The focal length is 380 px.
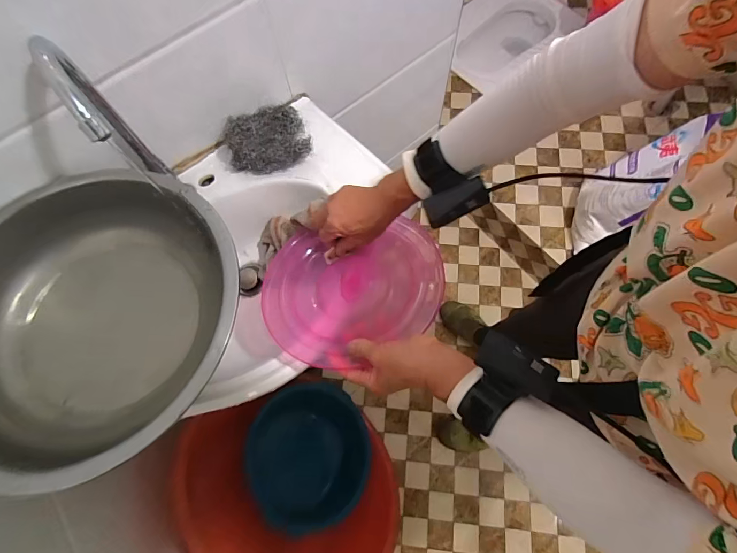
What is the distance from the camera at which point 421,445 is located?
1.109 metres

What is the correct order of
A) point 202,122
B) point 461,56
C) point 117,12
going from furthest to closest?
point 461,56 → point 202,122 → point 117,12

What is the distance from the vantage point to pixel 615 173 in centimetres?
100.5

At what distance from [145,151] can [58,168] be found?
4.24 inches

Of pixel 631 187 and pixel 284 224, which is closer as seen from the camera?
pixel 284 224

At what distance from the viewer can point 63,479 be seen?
1.206 ft

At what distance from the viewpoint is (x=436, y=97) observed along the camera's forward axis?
1.256m

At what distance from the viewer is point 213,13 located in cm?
50.0

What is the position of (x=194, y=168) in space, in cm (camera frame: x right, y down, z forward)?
(-29.3, -18.1, 63.9)

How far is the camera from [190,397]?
0.393 metres

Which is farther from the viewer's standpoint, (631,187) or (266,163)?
(631,187)

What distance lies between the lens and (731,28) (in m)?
0.205

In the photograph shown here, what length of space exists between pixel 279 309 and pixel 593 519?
409mm

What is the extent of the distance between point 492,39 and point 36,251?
1506mm

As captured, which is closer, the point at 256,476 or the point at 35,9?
the point at 35,9

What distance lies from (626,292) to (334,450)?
89.6 centimetres

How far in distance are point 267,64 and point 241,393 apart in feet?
1.676

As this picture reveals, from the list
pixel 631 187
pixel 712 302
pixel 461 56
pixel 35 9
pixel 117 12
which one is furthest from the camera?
pixel 461 56

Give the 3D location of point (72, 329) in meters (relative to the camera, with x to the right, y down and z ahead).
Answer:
(-0.403, 0.072, 0.517)

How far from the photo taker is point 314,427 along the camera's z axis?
41.54 inches

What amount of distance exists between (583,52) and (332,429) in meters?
1.017

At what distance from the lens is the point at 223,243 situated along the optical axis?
0.463 meters

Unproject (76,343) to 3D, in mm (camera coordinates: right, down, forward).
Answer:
(-393, 90, 511)
